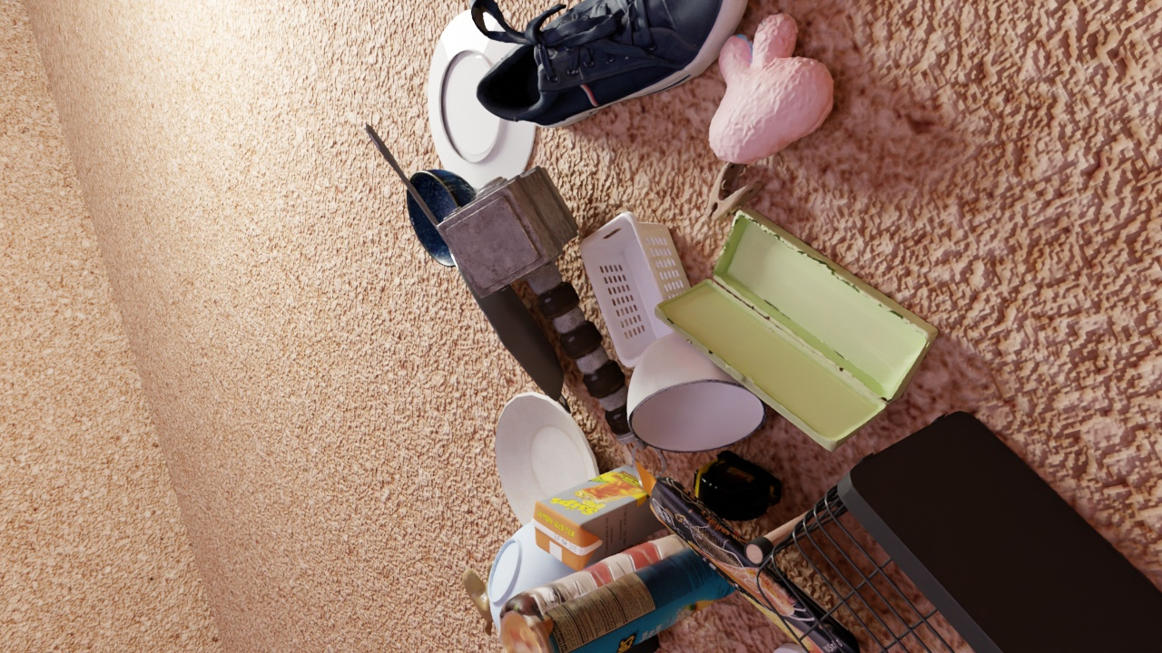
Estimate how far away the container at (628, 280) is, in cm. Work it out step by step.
Edge pixels: (618, 214), (663, 336)
Real size ≈ 12.0 cm
Size in pixels = √((663 − 618)² + (336 − 214)²) = 130 px
Focal length ≈ 830 px
Distance = focal length × real size / size in pixels = 830 × 12.0 / 130 = 76.6 cm
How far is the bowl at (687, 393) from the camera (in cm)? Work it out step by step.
Edge pixels: (644, 351), (750, 435)
Real size ≈ 11.5 cm
Size in pixels = √((750 − 644)² + (435 − 351)²) = 135 px
Distance = focal length × real size / size in pixels = 830 × 11.5 / 135 = 70.7 cm
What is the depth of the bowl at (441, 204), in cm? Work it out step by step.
Edge pixels: (440, 169), (440, 264)
Real size ≈ 11.0 cm
Size in pixels = 264 − 169 = 95 px
Distance = focal length × real size / size in pixels = 830 × 11.0 / 95 = 96.1 cm
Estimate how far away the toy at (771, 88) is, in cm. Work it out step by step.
Edge pixels: (771, 15), (771, 156)
Real size ≈ 10.7 cm
Size in pixels = 156 − 15 = 141 px
Distance = focal length × real size / size in pixels = 830 × 10.7 / 141 = 63.0 cm
